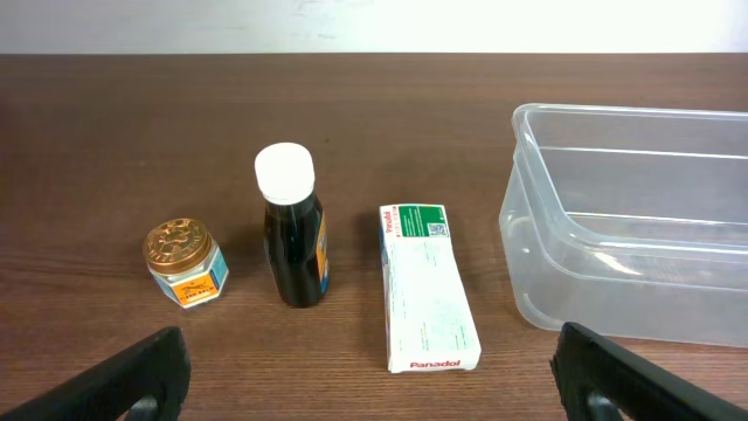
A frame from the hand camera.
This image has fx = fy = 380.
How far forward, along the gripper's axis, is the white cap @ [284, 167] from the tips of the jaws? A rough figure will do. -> Around 5 in forward.
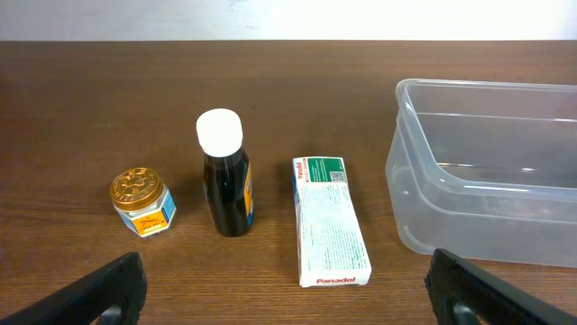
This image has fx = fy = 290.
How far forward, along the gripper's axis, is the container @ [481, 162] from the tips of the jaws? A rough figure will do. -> Around 9 in forward.
